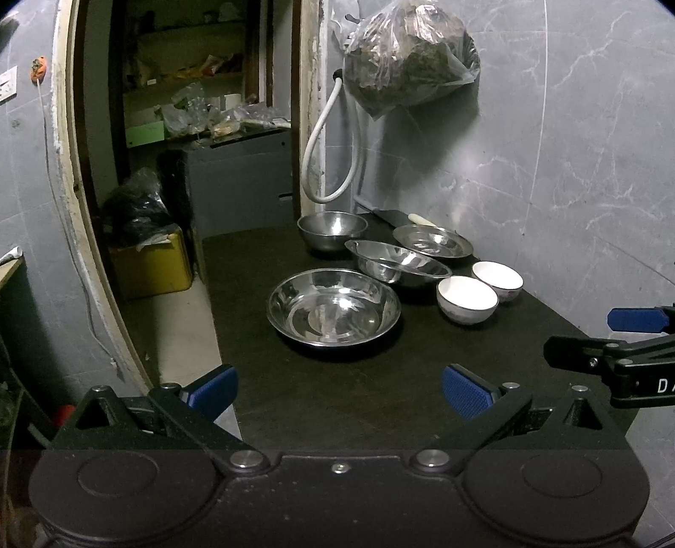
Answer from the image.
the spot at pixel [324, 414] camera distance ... 28.4 cm
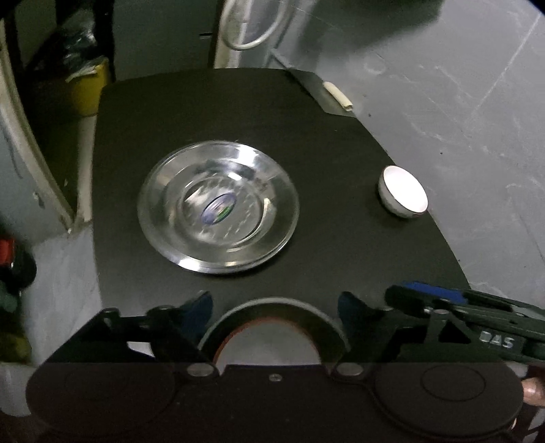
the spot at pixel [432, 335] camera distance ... 7.6 cm
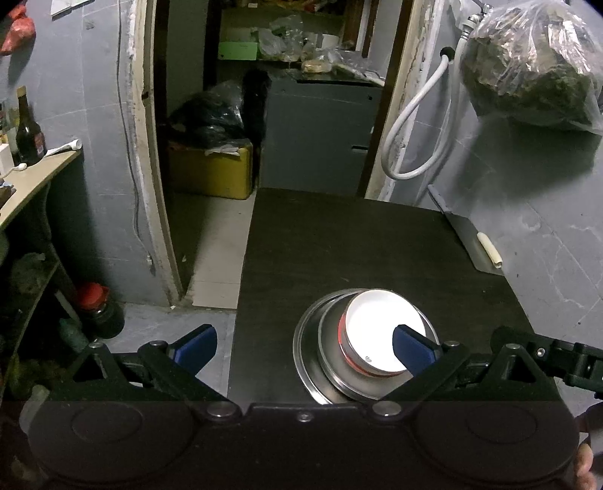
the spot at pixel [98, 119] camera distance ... 57.2 cm
